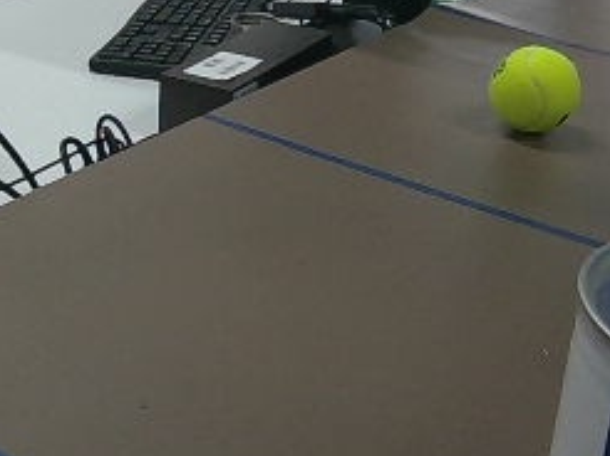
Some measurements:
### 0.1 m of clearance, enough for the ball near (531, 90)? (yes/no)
Yes.

